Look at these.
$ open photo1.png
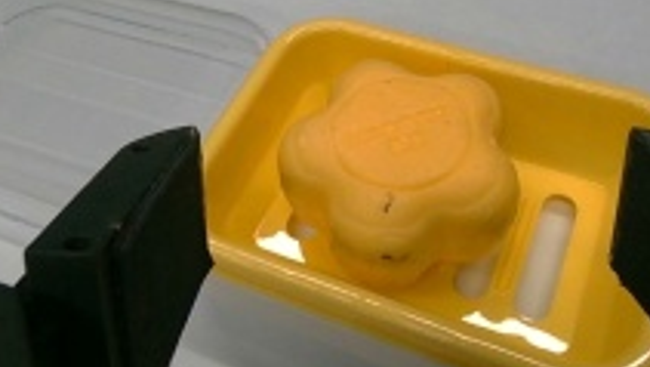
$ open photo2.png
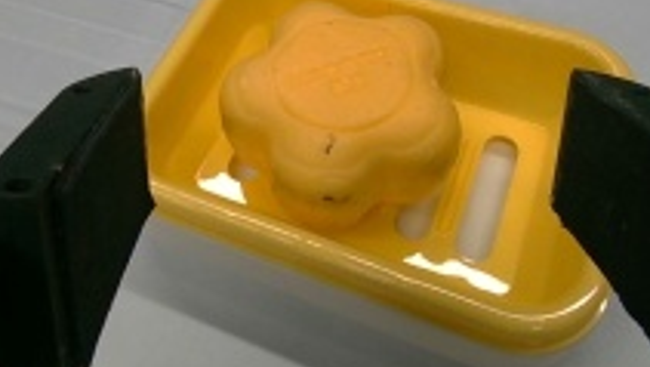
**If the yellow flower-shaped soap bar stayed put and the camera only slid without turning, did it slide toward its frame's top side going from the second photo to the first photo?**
yes

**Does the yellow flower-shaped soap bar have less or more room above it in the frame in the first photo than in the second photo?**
more

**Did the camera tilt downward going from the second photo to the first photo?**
no

